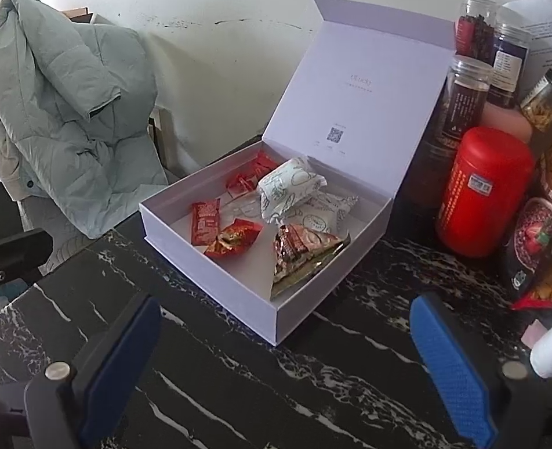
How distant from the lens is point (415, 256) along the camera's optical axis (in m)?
0.436

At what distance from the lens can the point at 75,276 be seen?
1.284 feet

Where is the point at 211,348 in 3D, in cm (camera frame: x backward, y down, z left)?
(-33.5, 12.3, 6.4)

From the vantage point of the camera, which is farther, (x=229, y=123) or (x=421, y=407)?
(x=229, y=123)

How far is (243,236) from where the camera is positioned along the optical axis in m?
0.422

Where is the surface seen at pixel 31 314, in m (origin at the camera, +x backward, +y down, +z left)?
(-0.339, 0.111, 0.287)

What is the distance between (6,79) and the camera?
0.599 m

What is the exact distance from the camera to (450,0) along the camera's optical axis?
0.442 m

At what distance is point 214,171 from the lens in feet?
1.601

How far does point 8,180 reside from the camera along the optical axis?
0.695 meters

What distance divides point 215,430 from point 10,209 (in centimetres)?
101.6

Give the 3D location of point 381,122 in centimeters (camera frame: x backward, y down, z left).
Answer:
(-44.5, -13.3, -14.0)

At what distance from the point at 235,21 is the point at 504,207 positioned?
0.664 metres

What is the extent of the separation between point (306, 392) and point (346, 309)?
4.22 inches

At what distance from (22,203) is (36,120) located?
22.2 centimetres

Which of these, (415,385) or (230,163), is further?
(230,163)

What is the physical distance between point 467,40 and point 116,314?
1.934 feet

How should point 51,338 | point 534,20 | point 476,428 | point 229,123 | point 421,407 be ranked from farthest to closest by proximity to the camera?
point 229,123
point 534,20
point 51,338
point 421,407
point 476,428

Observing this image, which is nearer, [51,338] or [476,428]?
[476,428]

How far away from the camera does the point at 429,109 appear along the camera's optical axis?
1.357 ft

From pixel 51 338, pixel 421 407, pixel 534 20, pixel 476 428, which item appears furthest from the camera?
pixel 534 20

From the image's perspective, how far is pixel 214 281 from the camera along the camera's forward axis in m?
0.358

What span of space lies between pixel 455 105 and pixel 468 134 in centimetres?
4.4
